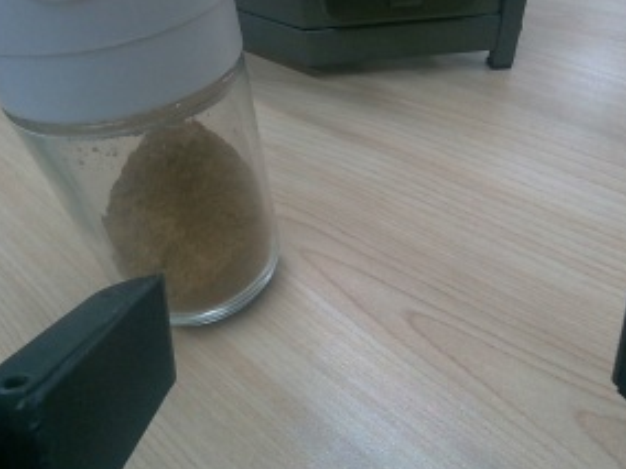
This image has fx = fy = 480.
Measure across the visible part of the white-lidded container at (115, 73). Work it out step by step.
Physical span ≈ 4.7 cm
Opposite edges: (49, 177), (241, 55)
Span in pixels = sqrt((241 - 49)^2 + (177 - 55)^2) = 227 px
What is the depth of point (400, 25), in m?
0.228
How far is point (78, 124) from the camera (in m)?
0.086
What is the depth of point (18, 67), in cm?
7.8
